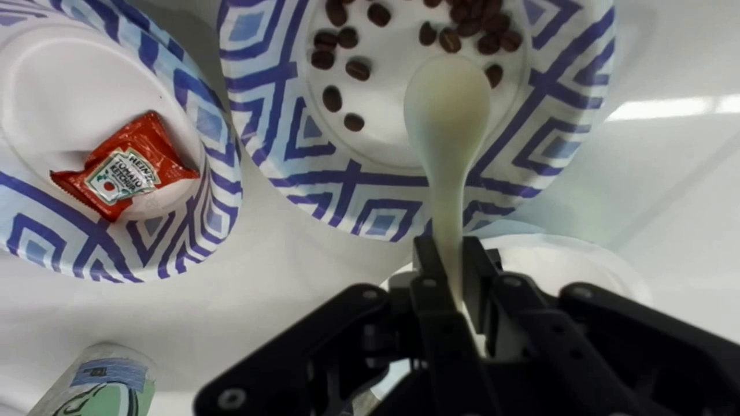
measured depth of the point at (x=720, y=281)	25 centimetres
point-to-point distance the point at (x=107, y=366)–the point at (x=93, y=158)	17 centimetres
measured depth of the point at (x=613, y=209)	23 centimetres
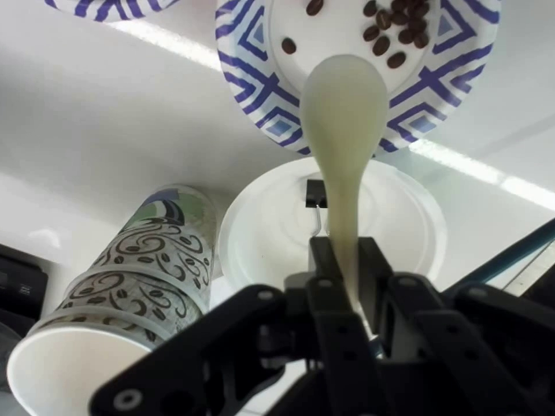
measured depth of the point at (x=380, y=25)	26 centimetres
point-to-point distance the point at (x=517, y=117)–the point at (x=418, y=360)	24 centimetres
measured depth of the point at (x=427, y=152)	30 centimetres
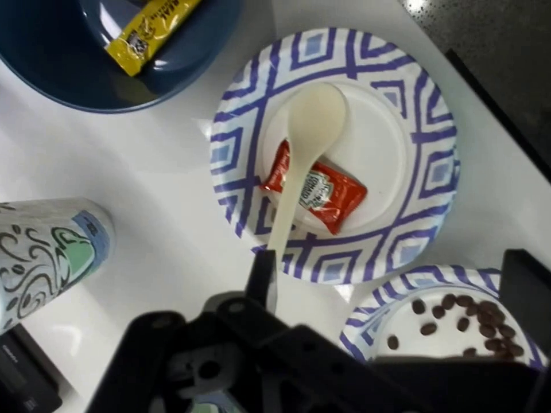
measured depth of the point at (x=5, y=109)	35 centimetres
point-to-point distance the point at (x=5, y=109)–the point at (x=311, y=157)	25 centimetres
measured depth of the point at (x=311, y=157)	26 centimetres
